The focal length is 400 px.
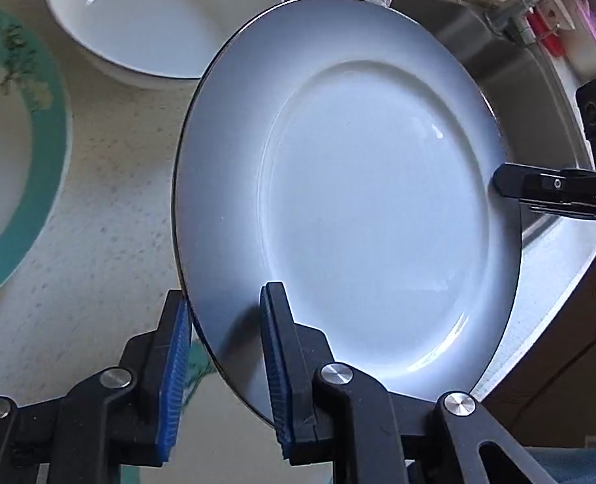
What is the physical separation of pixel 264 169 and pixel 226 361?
6.6 cm

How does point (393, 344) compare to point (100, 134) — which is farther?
point (100, 134)

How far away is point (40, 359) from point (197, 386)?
0.099 m

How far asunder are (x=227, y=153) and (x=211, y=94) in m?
0.020

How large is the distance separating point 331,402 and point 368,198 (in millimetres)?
107

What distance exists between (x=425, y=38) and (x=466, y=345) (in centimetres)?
15.3

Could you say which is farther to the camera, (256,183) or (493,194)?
(493,194)

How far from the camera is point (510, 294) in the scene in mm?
207

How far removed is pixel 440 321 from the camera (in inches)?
7.32

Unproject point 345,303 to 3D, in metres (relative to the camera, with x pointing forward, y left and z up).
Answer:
(0.160, -0.019, -0.024)

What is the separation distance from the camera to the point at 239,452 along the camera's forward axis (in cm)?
23.9

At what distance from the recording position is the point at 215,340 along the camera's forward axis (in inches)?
4.73

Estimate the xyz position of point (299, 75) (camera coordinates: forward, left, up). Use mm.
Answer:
(146, -2, 63)

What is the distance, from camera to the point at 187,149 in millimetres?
119

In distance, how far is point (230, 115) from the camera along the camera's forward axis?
0.422 feet

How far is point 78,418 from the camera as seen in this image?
0.061 m

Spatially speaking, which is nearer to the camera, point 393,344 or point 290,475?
point 393,344

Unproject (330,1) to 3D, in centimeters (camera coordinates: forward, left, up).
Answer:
(14.8, -1.7, 9.9)

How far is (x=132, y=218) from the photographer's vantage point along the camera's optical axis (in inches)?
9.71

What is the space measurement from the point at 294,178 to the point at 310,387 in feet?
0.287

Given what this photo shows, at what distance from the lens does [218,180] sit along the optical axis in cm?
12.6
